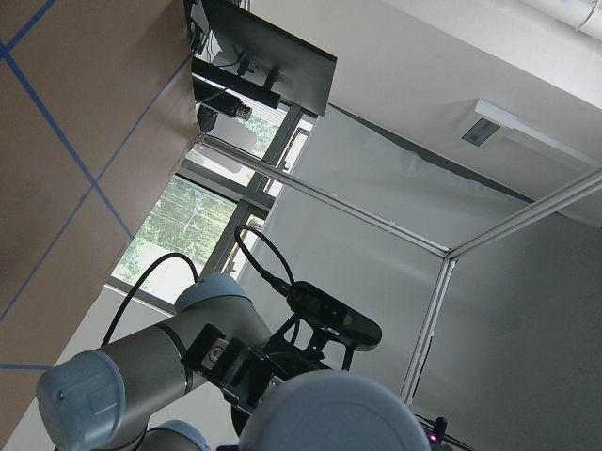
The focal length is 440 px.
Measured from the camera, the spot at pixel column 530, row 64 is 1.9 m away.
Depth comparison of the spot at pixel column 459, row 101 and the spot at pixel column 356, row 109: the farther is the spot at pixel column 356, row 109.
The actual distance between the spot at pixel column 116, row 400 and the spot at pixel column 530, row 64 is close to 2.1 m.
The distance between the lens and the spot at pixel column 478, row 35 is 1.9 m.
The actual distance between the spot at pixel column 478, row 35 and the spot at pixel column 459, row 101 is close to 0.4 m.
